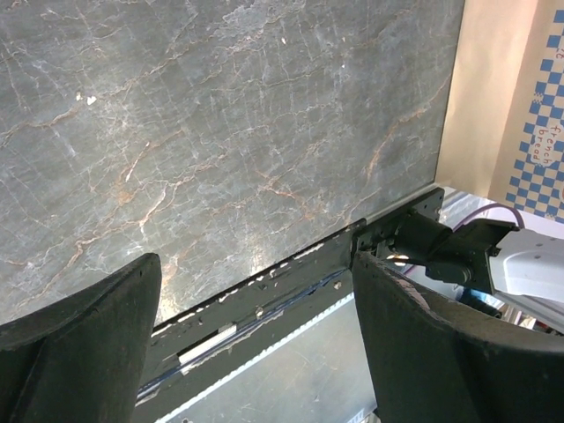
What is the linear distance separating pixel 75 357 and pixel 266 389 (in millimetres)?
478

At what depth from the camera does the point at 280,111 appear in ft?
1.128

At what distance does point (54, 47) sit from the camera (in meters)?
0.215

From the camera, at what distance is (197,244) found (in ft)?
1.120

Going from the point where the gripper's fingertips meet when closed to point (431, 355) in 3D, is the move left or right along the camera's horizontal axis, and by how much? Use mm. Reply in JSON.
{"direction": "right", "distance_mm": 42}

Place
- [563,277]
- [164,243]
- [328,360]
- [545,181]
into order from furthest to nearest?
1. [328,360]
2. [545,181]
3. [563,277]
4. [164,243]

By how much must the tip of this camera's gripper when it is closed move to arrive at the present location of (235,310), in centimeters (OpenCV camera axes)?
(-4.0, 8.8, 26.0)

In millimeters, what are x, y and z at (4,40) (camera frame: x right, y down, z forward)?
(-153, -94, 199)

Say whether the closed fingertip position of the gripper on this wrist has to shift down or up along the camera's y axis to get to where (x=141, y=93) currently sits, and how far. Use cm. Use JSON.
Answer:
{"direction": "up", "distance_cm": 10.1}

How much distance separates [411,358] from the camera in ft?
0.305

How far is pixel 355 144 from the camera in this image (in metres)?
0.432

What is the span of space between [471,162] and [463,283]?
172mm

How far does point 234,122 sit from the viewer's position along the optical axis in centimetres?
31.7

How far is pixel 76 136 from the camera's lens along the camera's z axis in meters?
0.241

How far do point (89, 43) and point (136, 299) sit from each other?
0.613 feet

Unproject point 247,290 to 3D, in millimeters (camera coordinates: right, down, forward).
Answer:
(-38, 85, 408)

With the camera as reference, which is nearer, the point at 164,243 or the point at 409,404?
the point at 409,404

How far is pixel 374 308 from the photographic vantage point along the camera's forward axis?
12.0cm

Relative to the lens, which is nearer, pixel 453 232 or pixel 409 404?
pixel 409 404

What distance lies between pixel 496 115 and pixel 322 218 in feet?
0.836

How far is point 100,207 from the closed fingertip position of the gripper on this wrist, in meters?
0.173

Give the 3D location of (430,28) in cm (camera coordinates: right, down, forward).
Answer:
(16.6, -20.6, 43.7)

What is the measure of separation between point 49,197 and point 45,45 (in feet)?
0.312

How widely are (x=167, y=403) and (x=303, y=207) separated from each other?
0.826 feet

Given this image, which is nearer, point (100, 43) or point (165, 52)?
point (100, 43)

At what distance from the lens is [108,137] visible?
256 millimetres

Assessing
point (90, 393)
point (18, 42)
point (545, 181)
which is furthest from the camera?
point (545, 181)
